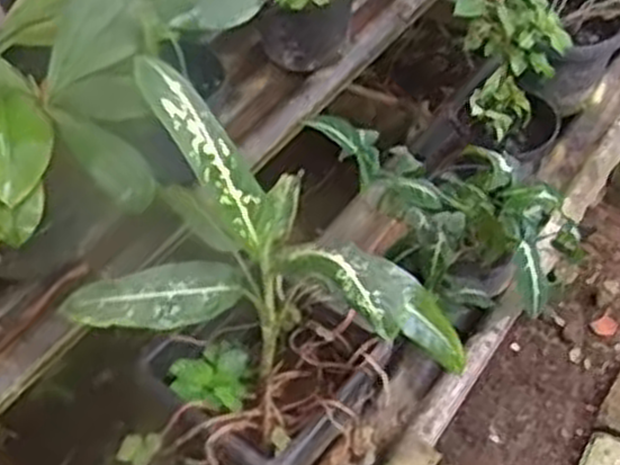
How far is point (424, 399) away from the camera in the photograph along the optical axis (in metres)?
1.26

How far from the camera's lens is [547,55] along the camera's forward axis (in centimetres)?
140.2

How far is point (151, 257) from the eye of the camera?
108.3 cm

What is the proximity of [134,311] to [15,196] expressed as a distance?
0.509 ft

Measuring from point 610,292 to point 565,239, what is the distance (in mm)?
847

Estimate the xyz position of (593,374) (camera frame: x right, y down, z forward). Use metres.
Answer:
(0.605, 0.303, 1.824)

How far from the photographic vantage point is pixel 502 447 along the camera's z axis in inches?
68.50

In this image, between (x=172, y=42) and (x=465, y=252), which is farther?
(x=465, y=252)

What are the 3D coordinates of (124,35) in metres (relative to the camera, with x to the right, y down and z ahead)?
(-0.212, -0.227, 1.054)

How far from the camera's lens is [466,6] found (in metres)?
1.40

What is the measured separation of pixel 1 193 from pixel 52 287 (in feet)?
0.72

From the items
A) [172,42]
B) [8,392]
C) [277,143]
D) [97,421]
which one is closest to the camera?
[8,392]

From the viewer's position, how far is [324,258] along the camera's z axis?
2.896 ft

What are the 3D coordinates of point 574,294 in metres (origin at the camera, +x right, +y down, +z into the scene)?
(0.608, 0.142, 1.975)

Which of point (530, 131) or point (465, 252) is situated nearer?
point (465, 252)

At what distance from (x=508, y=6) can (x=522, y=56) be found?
83 millimetres

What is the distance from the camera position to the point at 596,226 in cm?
210.1

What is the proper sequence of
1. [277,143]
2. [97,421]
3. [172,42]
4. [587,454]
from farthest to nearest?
[97,421], [587,454], [277,143], [172,42]

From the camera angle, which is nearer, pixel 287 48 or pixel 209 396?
pixel 209 396

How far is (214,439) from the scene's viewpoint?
101.3 cm

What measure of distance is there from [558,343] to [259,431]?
1.03 m

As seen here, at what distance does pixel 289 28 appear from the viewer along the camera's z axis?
125.0 centimetres

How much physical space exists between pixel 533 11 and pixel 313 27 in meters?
0.37
